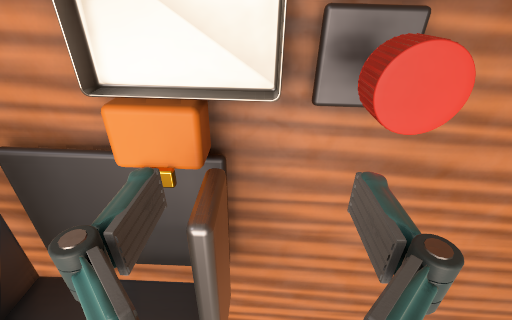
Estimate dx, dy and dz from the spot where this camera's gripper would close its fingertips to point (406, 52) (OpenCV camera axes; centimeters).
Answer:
(8.7, -7.7, 1.7)

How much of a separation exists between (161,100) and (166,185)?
8.7 centimetres

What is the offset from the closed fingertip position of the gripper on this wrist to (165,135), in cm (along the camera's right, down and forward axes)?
(-8.9, -3.9, 12.0)

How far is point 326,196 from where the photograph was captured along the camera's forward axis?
357mm

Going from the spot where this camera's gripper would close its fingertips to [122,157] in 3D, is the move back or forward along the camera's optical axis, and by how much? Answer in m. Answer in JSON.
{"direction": "forward", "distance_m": 0.134}

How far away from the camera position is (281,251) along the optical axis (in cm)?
41.5

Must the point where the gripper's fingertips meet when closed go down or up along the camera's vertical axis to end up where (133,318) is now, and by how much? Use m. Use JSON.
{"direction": "down", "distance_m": 0.028}

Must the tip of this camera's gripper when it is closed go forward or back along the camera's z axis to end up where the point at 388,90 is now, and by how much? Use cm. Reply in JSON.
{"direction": "forward", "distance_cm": 2.8}

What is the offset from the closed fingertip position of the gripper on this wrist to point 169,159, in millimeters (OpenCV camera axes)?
(-89, -15, 134)

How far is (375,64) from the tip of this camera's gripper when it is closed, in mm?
116

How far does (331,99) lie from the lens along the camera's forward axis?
271 mm

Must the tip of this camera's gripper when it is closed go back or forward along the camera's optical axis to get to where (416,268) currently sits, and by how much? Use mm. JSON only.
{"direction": "back", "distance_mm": 55}

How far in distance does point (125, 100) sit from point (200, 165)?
0.317 ft

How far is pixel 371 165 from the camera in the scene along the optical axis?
1.082 feet

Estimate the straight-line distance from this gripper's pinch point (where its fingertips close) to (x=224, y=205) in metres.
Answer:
0.14

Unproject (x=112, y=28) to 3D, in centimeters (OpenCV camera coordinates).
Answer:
(-14.0, -12.8, 25.6)

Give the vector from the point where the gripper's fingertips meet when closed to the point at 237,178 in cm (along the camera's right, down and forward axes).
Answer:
(-2.5, 1.0, 21.0)

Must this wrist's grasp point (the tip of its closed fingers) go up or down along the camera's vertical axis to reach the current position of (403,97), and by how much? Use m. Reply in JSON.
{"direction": "up", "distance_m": 0.054}

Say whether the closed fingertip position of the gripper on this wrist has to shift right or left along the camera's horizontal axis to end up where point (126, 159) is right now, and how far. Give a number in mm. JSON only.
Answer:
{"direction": "left", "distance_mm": 134}

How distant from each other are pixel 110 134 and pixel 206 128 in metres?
0.09
